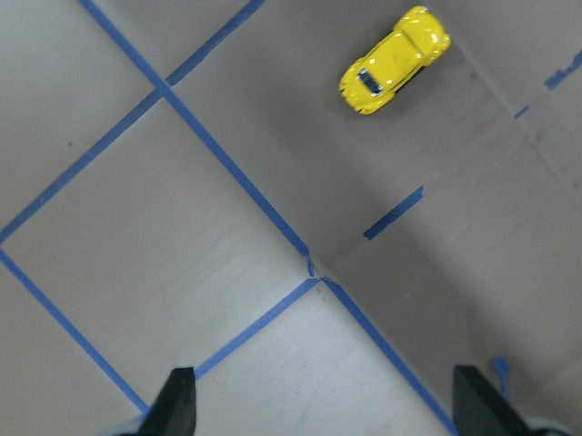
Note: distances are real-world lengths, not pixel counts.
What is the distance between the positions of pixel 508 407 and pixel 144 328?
394 mm

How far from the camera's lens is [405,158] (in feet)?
1.361

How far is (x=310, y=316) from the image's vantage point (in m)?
0.436

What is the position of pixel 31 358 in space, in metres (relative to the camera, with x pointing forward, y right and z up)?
(0.445, -0.280, -0.150)

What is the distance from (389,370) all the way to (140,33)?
0.420 metres

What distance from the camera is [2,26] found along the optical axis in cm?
40.3

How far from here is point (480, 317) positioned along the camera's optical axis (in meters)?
0.433

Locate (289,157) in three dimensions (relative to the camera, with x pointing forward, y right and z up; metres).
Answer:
(0.416, -0.005, 0.059)

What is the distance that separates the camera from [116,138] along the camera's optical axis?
1.360 ft

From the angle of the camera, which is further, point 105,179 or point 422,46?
point 105,179

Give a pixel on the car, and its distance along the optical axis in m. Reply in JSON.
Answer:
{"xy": [396, 61], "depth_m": 0.378}

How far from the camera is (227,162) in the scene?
0.416 meters

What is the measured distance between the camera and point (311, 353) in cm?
44.1

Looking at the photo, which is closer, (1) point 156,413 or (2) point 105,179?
(1) point 156,413

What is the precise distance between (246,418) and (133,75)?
0.371 meters

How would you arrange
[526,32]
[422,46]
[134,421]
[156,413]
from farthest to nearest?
[134,421], [526,32], [422,46], [156,413]

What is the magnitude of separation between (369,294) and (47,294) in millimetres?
334

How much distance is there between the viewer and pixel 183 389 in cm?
13.0
